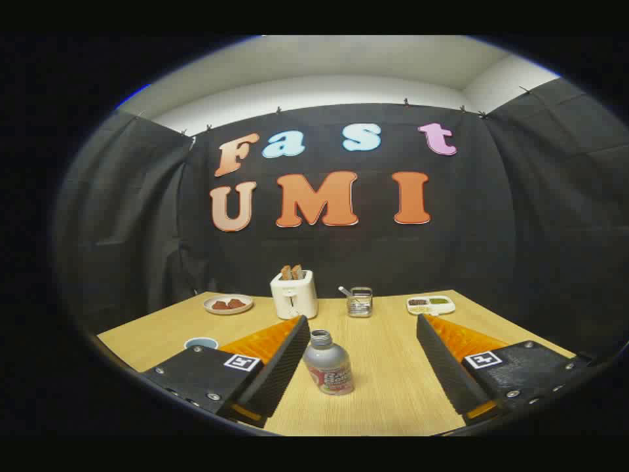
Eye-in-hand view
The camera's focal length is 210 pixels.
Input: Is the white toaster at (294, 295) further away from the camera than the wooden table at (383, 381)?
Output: Yes
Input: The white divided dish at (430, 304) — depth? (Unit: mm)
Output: That's 639 millimetres.
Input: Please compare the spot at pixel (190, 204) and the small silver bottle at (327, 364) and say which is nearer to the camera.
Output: The small silver bottle at (327, 364), by the look of it.
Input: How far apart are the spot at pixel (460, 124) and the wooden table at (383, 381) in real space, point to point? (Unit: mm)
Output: 1358 millimetres or so.
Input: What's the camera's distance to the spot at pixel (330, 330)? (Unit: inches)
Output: Maybe 23.5 inches.
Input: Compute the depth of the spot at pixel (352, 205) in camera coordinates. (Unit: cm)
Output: That's 90.4 centimetres.
